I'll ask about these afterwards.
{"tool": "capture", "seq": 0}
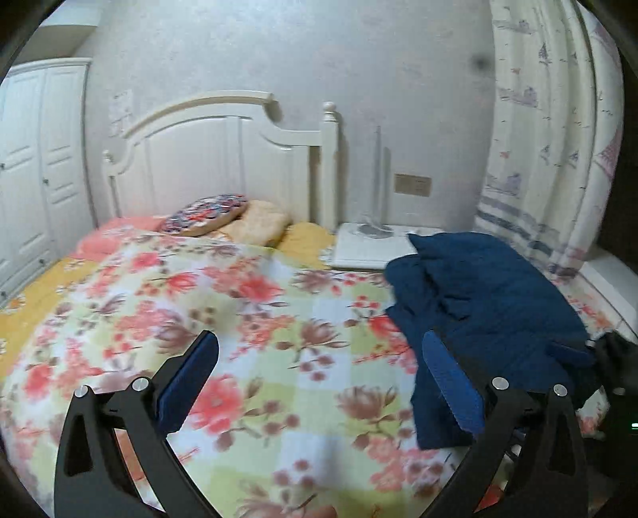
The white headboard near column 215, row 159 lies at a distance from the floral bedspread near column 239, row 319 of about 102.2 centimetres.
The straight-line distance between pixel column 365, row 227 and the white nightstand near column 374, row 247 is 18.2 centimetres.
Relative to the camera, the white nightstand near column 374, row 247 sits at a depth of 92.3 centimetres.
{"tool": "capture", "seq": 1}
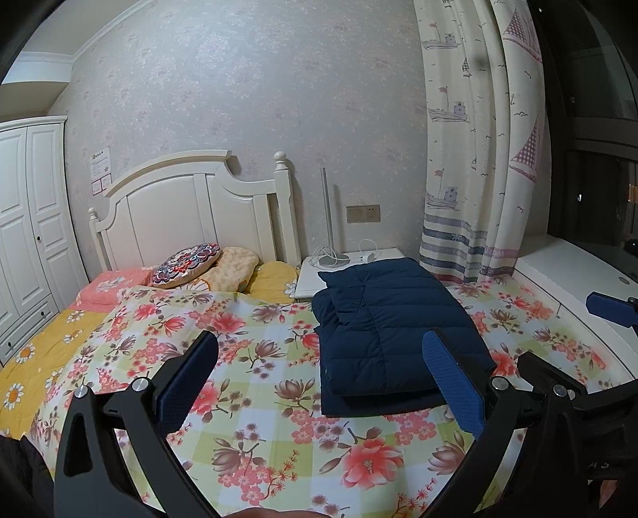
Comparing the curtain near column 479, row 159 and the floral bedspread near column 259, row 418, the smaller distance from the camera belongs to the floral bedspread.
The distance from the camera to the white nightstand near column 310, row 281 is 106.2 centimetres.
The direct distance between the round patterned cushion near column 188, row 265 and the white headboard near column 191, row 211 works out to 41.5 centimetres.
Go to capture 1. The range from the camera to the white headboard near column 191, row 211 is 122.2 centimetres.
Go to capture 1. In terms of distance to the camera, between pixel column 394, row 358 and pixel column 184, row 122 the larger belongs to pixel column 184, row 122.
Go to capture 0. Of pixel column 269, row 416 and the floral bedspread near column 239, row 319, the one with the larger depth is the floral bedspread near column 239, row 319.
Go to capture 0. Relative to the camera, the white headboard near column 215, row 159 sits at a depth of 106.6 centimetres.
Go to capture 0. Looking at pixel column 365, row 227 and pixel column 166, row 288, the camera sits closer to pixel column 166, row 288.
